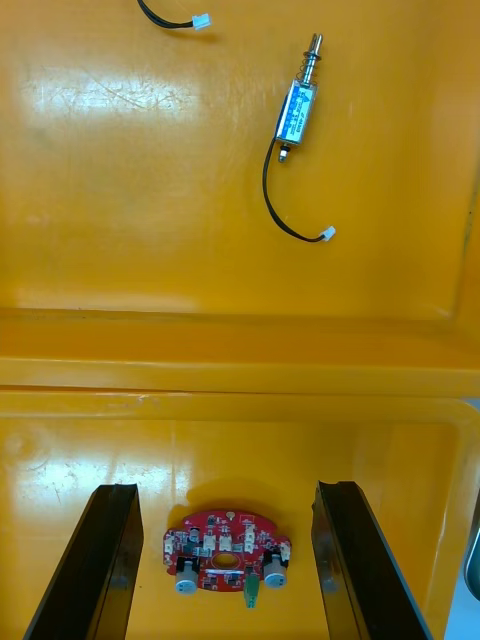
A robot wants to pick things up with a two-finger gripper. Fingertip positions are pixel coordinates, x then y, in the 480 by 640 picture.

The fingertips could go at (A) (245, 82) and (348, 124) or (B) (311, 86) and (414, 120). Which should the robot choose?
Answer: A

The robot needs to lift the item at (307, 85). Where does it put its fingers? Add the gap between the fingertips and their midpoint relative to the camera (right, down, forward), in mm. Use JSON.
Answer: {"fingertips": [[267, 83], [331, 104]], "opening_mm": 36, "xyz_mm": [37, -115, 208]}

